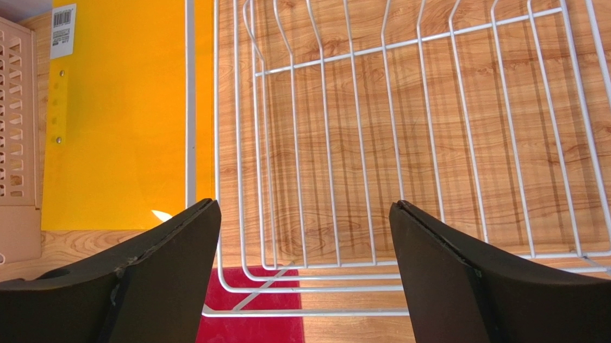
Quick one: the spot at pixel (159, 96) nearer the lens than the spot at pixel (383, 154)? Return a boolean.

false

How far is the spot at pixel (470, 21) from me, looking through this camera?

approx. 30.9 cm

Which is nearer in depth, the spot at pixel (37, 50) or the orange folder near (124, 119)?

the orange folder near (124, 119)

